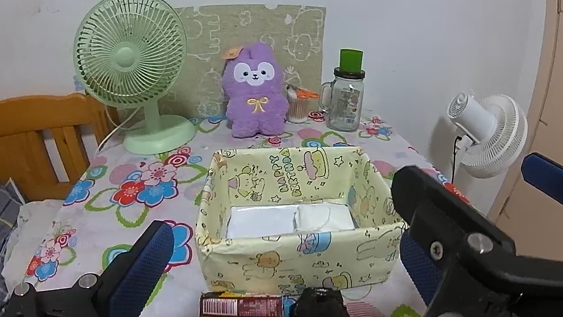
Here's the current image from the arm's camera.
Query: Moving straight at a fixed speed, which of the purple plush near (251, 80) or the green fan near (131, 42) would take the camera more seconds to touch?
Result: the purple plush
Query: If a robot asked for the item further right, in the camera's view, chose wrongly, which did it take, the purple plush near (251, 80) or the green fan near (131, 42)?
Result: the green fan
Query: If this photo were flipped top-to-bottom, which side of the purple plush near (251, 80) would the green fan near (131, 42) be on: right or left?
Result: left
